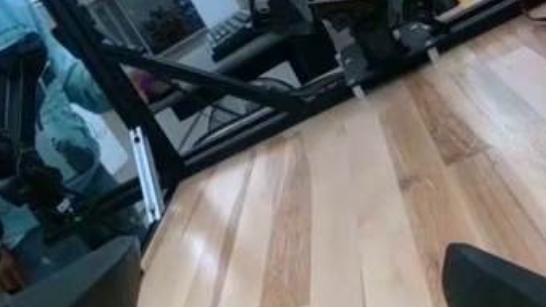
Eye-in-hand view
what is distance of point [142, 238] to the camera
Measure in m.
roughly 0.661 meters
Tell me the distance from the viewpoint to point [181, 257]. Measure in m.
roughly 0.557 meters
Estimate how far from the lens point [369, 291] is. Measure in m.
roughly 0.365 meters
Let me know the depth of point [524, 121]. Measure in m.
roughly 0.455 meters
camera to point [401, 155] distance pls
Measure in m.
roughly 0.509 meters
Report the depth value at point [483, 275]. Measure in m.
roughly 0.091 meters
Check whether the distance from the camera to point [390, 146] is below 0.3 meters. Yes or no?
no
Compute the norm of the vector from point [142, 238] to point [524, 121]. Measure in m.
roughly 0.452 meters
